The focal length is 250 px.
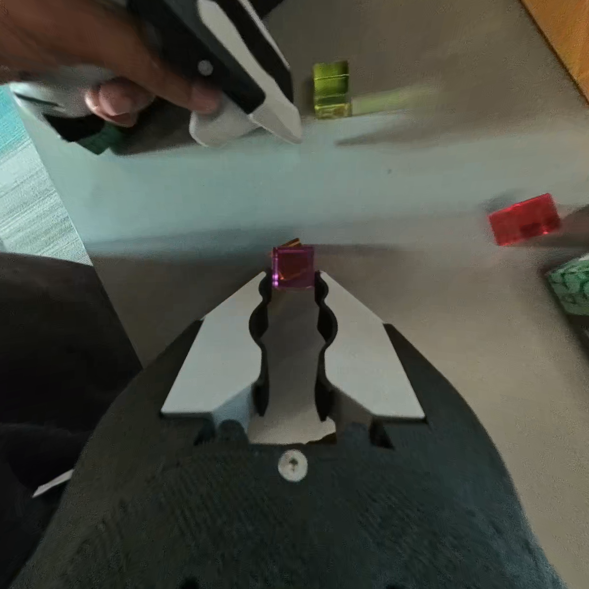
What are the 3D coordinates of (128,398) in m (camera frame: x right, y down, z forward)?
(-0.045, 0.028, 0.066)

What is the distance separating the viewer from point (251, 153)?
8.18 inches

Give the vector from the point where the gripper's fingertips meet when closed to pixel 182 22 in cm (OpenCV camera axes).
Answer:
(-4.0, -8.3, -6.4)

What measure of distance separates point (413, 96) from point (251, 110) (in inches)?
5.47

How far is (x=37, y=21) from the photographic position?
0.091 meters

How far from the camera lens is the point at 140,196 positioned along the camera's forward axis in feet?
0.723

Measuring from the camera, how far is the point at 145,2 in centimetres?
8.3

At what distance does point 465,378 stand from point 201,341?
19.8cm

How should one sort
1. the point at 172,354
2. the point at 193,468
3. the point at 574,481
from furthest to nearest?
the point at 574,481
the point at 172,354
the point at 193,468

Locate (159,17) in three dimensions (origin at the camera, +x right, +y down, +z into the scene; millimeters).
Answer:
(-47, -97, 86)

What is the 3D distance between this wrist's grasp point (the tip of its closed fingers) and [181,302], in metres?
0.121

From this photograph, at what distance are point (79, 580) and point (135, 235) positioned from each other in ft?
0.773

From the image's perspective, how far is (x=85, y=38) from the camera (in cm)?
9.9

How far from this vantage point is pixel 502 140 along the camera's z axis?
0.601ft

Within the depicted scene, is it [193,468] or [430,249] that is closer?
[193,468]

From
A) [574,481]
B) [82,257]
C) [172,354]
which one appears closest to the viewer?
[172,354]

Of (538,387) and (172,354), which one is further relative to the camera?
(538,387)

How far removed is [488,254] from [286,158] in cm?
17.4

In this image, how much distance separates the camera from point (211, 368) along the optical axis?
75 millimetres

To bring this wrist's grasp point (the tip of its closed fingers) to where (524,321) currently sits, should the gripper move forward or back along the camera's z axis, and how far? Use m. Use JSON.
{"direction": "forward", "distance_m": 0.030}

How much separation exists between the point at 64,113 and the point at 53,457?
0.205 metres

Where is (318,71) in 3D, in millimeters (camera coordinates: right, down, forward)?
(18, -163, 180)

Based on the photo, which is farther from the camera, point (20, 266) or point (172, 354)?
point (20, 266)

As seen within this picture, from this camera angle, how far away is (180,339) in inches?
3.37

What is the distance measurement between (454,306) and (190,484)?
7.98 inches

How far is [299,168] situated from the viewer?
0.203 meters

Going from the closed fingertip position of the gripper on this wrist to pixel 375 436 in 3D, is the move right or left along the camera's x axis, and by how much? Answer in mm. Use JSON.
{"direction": "right", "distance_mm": 21}
